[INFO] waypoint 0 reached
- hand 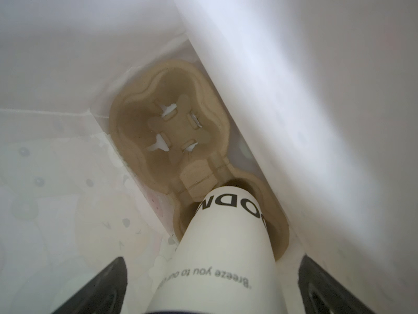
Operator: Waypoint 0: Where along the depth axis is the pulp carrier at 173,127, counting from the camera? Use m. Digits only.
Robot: 0.191
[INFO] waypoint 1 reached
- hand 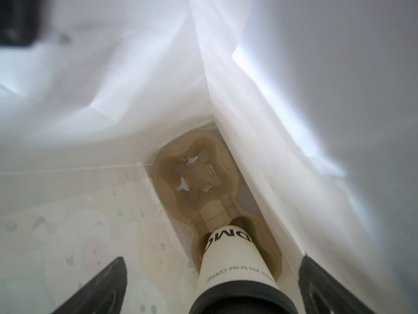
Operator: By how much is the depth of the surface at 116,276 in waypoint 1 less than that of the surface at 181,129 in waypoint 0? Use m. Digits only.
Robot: 0.109
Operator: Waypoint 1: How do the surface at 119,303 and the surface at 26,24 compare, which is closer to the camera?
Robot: surface at 26,24
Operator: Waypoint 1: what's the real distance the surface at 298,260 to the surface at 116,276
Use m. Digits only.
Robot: 0.183
